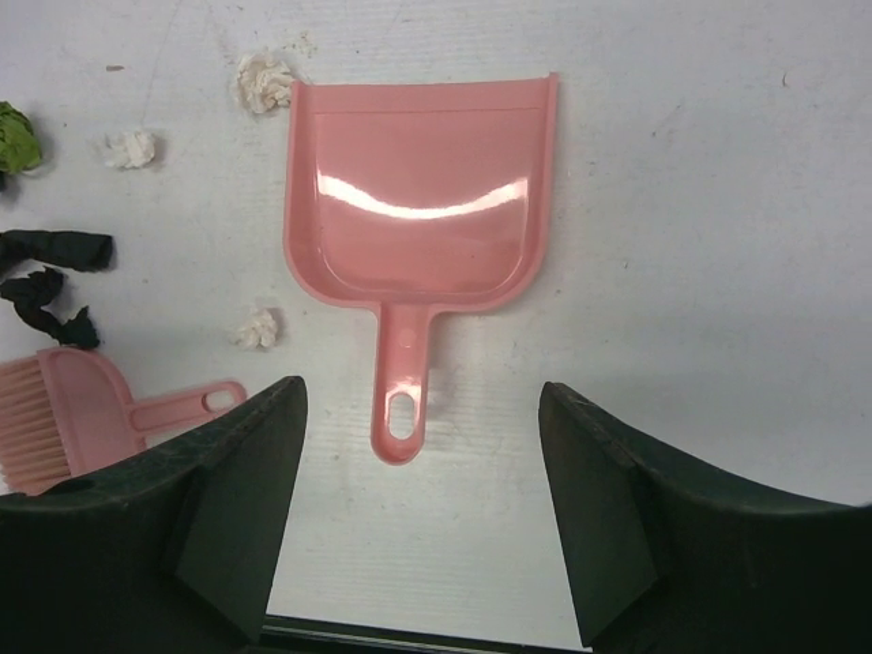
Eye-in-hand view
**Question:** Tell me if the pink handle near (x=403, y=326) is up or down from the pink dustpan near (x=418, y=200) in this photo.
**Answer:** Down.

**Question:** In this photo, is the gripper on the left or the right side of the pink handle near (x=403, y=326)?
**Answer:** Right.

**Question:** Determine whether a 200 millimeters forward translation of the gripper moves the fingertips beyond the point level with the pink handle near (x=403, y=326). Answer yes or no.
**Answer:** Yes.

